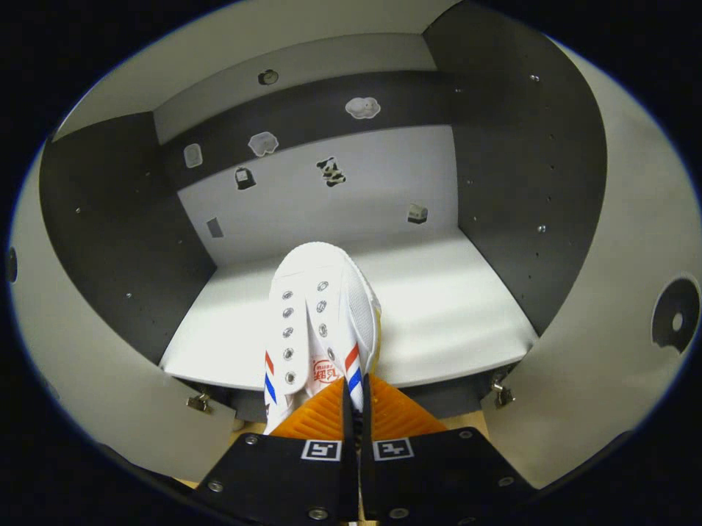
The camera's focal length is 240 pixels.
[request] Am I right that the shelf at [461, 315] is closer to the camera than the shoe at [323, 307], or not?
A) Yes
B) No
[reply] B
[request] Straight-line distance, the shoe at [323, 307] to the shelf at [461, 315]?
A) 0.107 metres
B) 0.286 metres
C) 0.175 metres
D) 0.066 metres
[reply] C
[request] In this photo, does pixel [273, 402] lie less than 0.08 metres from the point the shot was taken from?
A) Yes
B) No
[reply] B
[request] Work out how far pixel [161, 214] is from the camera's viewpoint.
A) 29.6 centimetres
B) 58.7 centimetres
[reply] A
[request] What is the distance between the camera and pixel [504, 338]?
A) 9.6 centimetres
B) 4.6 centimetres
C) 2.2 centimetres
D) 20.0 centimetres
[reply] D
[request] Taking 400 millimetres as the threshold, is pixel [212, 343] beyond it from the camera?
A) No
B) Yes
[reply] A
